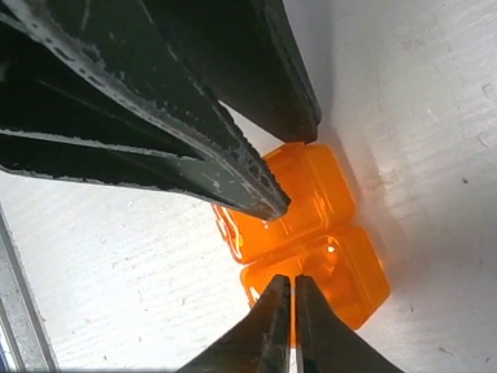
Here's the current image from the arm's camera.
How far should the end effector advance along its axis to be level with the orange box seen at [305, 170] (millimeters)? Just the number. 25
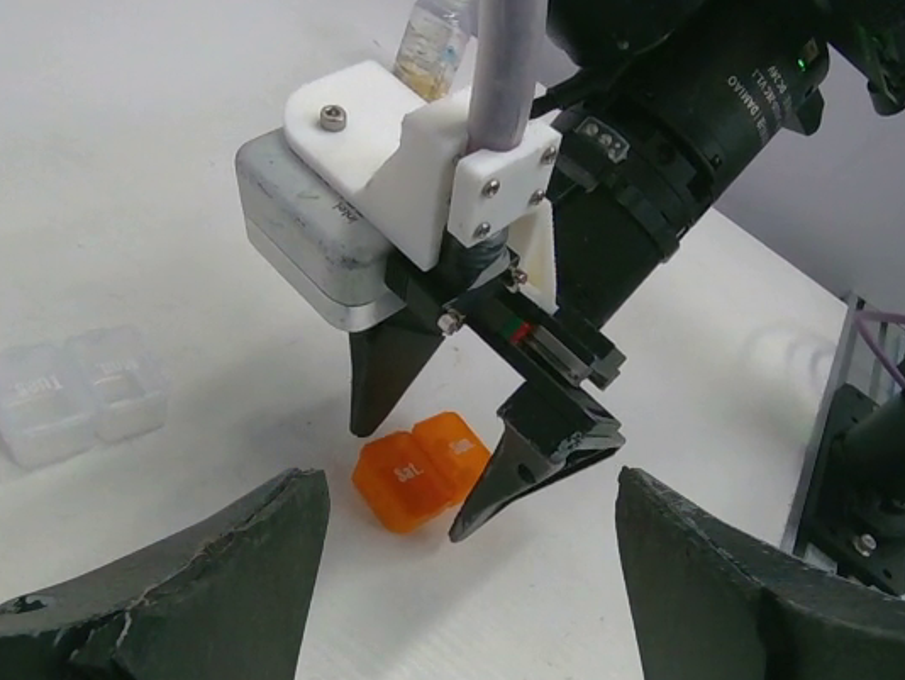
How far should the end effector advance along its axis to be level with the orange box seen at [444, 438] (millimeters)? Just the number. 99
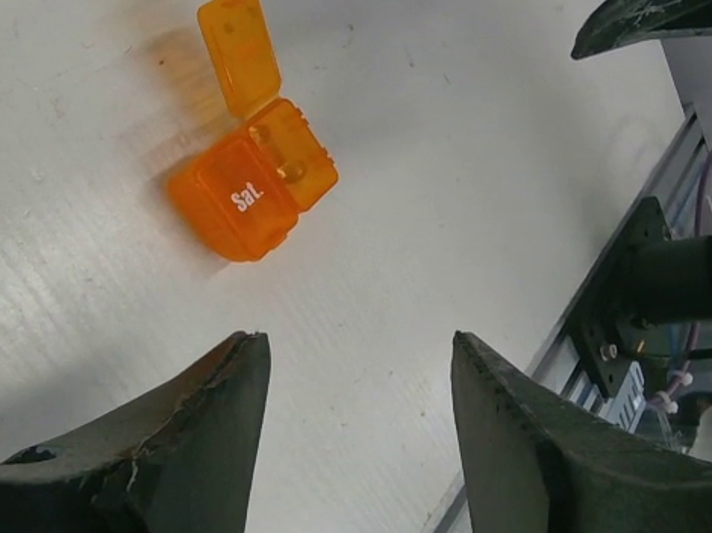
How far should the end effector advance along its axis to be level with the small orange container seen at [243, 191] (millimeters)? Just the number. 69
